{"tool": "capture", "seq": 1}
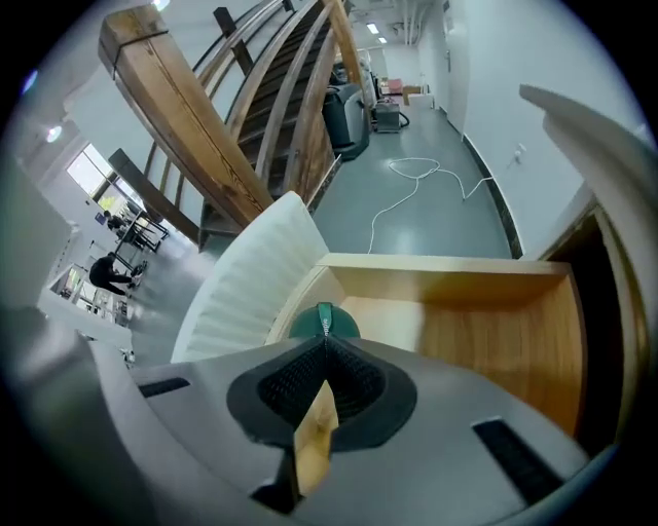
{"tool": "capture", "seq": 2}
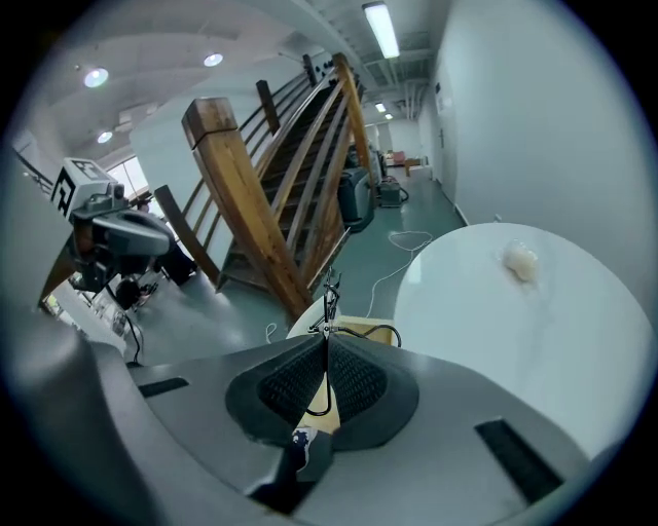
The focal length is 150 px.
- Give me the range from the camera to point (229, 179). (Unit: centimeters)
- 45.7cm
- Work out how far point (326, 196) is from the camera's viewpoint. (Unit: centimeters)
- 134.0cm
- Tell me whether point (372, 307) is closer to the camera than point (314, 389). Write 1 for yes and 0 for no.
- 0
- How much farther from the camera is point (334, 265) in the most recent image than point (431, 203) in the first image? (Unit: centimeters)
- 60.5cm
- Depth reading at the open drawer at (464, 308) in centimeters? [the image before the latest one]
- 17.3cm
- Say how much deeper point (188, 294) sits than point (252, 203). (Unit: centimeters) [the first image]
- 66.9cm
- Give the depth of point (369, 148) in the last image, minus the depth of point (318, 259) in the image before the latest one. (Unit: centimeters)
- 193.8cm
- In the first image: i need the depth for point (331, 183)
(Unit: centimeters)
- 131.5cm
